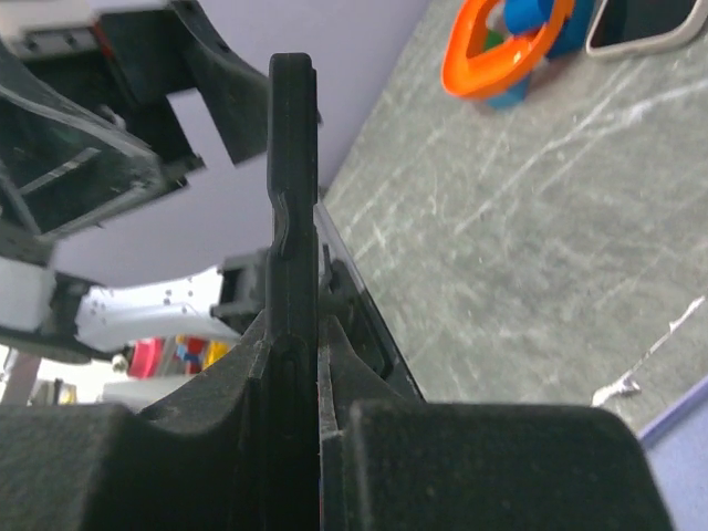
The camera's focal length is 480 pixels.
The range offset of the point at <254, 311> beyond the point at <297, 201> is 31.9cm.
The distance separating the point at <532, 49> and the point at <254, 311> is roughly 31.4cm.
From the lens, the point at <678, 70> is about 30.6cm away.
Out of the point at <191, 310> and the point at <574, 86>, the one further from the camera is the point at <191, 310>.
